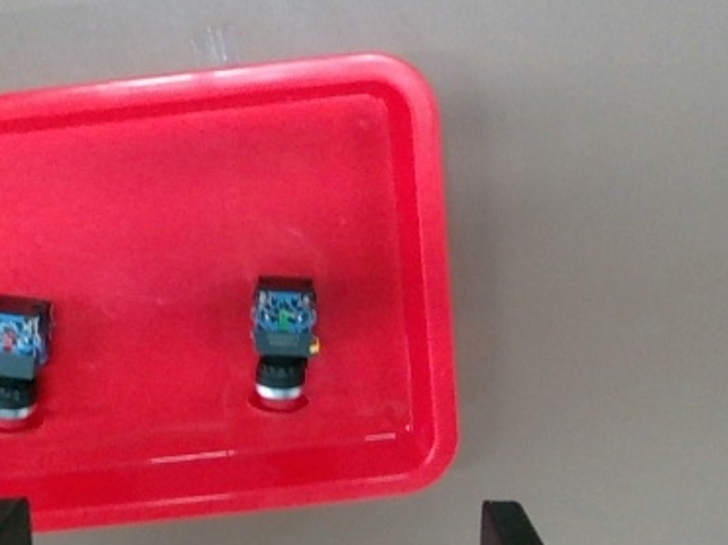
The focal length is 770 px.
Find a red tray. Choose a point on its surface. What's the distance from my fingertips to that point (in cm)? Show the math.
Where the fingertips would meet: at (259, 517), depth ≈ 16.4 cm
Red tray: at (132, 201), depth ≈ 44.1 cm
Forward = object depth - fingertip depth = 44.1 - 16.4 = 27.7 cm
Right of the fingertips ≈ -9.1 cm
Down from the fingertips ≈ -7.8 cm
Straight-line distance = sqrt(forward^2 + right^2 + down^2) = sqrt(27.7^2 + (-9.1)^2 + (-7.8)^2) = 30.2 cm
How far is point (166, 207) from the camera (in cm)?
44.3
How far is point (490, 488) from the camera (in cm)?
49.7
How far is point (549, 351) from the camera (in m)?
0.473
